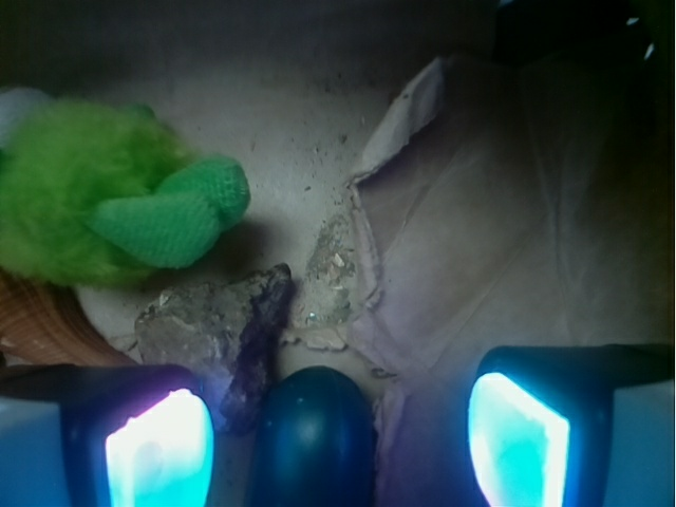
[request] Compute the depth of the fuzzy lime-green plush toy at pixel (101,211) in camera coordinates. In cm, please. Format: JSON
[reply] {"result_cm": 5.9}
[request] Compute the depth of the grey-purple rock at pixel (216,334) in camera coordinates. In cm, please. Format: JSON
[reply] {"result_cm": 6.6}
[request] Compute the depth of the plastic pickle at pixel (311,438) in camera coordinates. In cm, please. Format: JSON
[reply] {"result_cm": 6.4}
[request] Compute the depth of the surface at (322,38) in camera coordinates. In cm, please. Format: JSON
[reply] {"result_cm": 9.2}
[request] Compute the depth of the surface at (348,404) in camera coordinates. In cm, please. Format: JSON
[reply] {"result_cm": 6.9}
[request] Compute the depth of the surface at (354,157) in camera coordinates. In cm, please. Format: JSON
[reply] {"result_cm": 9.3}
